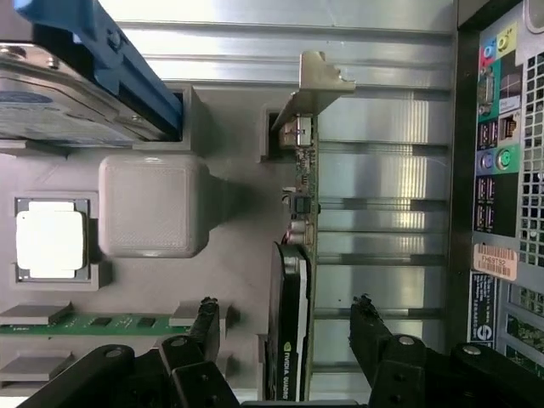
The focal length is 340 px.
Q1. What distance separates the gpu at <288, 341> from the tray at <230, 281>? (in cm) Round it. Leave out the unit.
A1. 8

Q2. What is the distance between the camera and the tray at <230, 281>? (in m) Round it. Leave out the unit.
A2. 0.23

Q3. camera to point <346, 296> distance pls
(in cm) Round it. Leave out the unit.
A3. 24

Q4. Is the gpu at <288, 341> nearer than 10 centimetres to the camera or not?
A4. nope

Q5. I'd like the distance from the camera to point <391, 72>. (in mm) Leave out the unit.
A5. 234

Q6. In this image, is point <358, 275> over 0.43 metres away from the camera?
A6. nope

